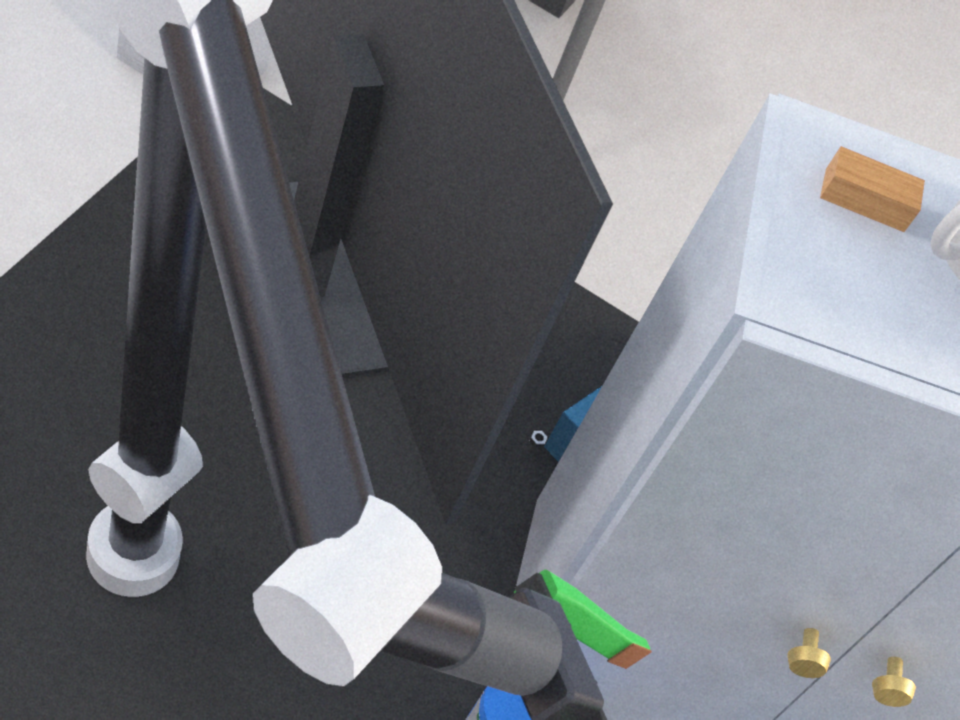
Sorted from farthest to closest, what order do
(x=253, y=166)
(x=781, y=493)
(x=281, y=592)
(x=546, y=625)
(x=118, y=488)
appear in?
1. (x=118, y=488)
2. (x=781, y=493)
3. (x=546, y=625)
4. (x=253, y=166)
5. (x=281, y=592)

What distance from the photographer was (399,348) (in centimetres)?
119.8

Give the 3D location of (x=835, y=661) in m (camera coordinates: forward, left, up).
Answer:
(1.020, -0.242, -0.205)

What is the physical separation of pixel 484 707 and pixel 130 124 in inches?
56.82

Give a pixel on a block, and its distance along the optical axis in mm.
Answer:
(872,189), 849 mm

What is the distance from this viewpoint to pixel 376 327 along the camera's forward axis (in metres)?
1.24

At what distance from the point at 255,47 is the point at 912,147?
155.5cm

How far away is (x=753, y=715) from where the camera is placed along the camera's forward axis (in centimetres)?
110.0

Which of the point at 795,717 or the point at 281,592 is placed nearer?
the point at 281,592

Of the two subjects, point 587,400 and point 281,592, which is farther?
point 587,400

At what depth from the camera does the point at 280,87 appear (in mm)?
2389

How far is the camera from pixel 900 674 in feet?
3.24

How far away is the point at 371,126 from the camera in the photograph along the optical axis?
117.9 centimetres

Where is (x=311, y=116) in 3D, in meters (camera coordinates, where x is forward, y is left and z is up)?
(1.322, 0.149, 0.215)

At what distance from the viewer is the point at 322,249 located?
50.95 inches

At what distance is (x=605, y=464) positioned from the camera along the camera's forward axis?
1.02m

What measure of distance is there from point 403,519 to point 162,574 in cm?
57.1

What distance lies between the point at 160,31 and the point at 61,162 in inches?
61.38
